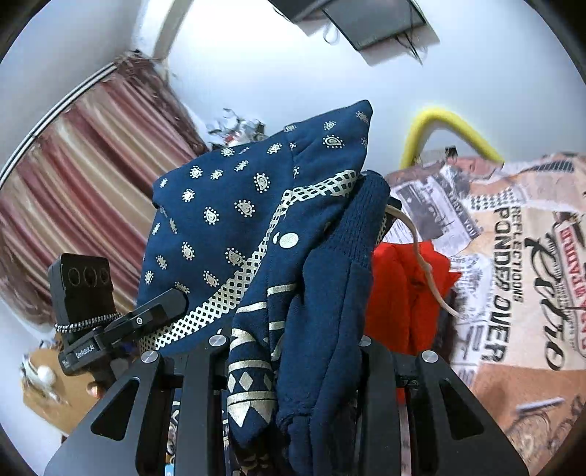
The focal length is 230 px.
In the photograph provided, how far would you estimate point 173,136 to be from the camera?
157.2 cm

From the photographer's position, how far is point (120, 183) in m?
1.334

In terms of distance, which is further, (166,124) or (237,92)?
(166,124)

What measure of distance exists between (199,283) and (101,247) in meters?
1.717

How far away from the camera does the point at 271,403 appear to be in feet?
0.200

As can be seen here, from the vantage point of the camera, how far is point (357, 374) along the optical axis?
63 mm

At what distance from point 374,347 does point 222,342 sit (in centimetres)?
5.9

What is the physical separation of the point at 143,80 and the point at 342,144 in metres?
2.297

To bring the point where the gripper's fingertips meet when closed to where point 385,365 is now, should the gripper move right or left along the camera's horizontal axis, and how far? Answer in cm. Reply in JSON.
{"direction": "right", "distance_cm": 3.3}

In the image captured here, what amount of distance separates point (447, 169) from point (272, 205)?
532 mm

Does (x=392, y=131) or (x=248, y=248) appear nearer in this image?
(x=248, y=248)

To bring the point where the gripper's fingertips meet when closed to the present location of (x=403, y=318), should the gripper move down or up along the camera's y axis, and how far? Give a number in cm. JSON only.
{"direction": "down", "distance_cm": 3.5}

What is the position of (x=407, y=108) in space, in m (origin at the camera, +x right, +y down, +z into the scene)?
(0.633, -0.698, 0.904)

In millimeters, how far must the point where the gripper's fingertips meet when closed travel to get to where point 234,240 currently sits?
51

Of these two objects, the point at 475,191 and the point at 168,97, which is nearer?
the point at 475,191

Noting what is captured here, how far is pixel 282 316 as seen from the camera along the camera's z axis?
8.1 centimetres

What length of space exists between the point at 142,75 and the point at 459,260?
2.478 m

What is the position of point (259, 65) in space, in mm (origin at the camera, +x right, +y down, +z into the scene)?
(-164, -1121, 1104)

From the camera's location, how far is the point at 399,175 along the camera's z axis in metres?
0.522

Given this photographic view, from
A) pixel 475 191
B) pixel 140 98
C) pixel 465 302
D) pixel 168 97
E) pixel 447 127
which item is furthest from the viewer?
pixel 168 97

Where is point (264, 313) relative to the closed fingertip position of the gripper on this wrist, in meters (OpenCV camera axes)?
(-0.009, -0.009, -0.045)

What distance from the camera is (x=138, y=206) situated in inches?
56.14

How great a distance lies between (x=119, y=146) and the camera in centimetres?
130.3

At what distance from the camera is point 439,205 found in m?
0.417

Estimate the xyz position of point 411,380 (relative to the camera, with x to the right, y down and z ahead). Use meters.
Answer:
(0.046, 0.050, 0.062)

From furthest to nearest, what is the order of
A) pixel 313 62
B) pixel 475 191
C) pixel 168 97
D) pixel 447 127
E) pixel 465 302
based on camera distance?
pixel 168 97 > pixel 313 62 > pixel 447 127 > pixel 475 191 > pixel 465 302

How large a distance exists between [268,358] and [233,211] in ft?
0.306
